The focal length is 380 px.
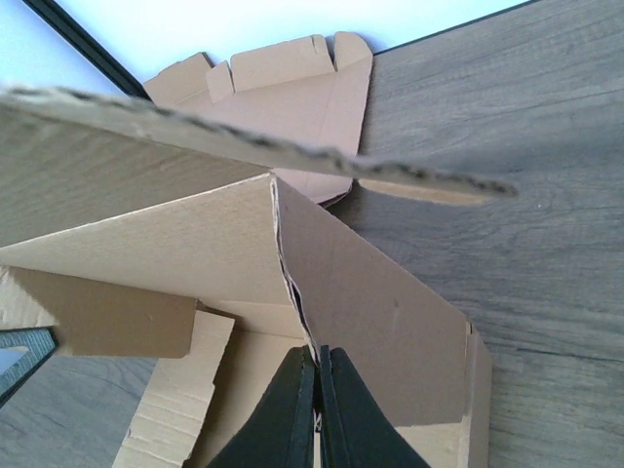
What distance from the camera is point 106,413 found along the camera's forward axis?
1.459 feet

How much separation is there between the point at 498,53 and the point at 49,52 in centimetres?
75.6

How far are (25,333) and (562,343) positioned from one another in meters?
0.35

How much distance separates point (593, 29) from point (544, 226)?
22.7cm

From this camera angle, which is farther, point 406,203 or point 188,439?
point 406,203

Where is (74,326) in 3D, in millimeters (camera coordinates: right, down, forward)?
(-170, 67, 272)

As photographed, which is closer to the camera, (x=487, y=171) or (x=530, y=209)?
(x=530, y=209)

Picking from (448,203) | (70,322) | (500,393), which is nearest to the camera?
(500,393)

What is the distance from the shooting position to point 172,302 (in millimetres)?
335

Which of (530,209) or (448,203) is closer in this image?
(530,209)

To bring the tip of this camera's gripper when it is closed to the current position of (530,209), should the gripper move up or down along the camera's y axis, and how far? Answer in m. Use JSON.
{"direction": "up", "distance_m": 0.054}

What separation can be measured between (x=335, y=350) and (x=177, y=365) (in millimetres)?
290

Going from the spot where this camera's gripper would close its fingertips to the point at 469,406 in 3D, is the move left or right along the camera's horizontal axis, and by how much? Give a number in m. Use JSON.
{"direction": "right", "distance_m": 0.090}

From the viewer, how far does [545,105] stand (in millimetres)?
347

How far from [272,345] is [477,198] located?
224 millimetres

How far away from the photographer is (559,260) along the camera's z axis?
0.890 feet

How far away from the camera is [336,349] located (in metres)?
0.09

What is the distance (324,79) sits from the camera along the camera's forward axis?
0.57m

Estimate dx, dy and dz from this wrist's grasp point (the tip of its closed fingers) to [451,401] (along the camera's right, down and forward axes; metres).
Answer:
(0.073, 0.054, 0.104)

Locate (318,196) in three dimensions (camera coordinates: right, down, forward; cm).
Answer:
(0.9, -4.1, 41.5)

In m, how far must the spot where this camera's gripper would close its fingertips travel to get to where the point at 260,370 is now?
0.26

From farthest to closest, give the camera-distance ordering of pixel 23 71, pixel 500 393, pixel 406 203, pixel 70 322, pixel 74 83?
pixel 74 83 > pixel 23 71 > pixel 406 203 > pixel 70 322 > pixel 500 393

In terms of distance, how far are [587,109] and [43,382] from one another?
752 mm

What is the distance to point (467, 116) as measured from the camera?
393 mm

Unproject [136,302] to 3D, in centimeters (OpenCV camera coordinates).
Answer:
(-14.3, 5.7, 31.2)

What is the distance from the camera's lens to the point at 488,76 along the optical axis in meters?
0.41

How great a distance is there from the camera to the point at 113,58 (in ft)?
2.50
